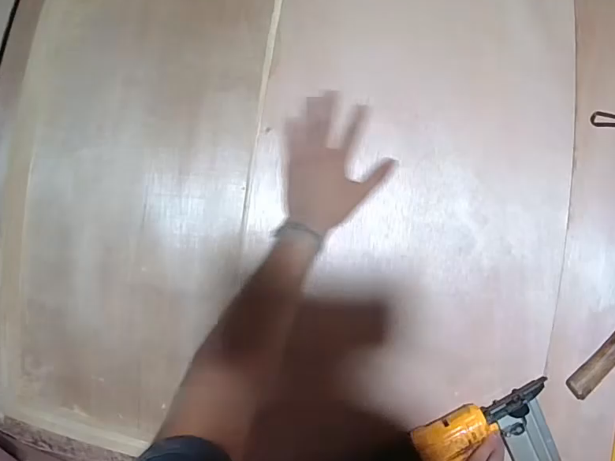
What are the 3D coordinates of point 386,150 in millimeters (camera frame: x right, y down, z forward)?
(98, -101, 598)

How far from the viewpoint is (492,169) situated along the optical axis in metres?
0.590

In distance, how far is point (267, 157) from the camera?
615 mm

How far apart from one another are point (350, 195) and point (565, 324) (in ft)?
1.093

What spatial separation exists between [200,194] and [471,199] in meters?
0.364

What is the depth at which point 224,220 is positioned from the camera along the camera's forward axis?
664 mm

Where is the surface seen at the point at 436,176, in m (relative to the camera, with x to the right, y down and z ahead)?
(0.161, -0.069, 0.593)

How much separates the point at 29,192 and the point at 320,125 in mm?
486

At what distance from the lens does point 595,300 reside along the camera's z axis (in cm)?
56.6

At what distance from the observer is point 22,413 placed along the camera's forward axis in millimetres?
679

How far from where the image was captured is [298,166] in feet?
1.983

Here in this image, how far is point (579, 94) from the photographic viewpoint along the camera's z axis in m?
0.578

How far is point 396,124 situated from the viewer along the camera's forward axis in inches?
23.64

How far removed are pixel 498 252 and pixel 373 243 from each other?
0.161m

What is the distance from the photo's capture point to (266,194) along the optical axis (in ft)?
2.006

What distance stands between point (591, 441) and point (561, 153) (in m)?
0.416

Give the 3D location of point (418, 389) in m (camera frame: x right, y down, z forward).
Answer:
(0.143, 0.204, 0.591)
